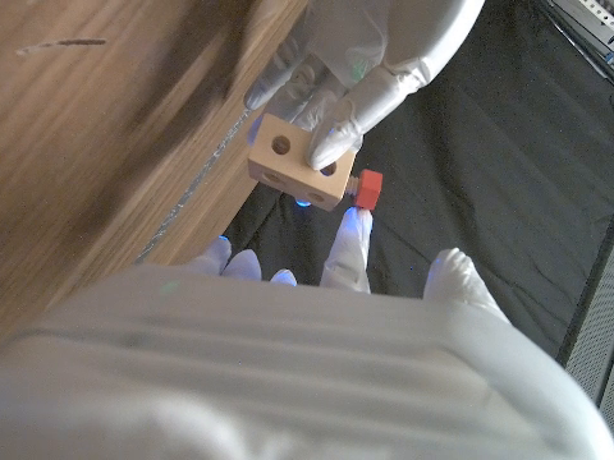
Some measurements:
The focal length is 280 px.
Comparing the screw near (366,191) with the surface at (468,207), the object at greater depth is the surface at (468,207).
The z-distance from the camera to the wooden block near (299,162) is 177 mm.
From the wooden block near (299,162) to the screw near (366,191) it is 44 mm.
Relative to the camera, the surface at (519,53) sits at a depth of 747 mm.
The direct distance between the surface at (31,262) and the surface at (434,17) works out to 256 mm.
The surface at (134,141) sits 191 mm from the camera.
From the lens, the surface at (64,114) is about 138 mm away.
Seen from the camera, the surface at (434,17) lies at a depth of 146 mm.
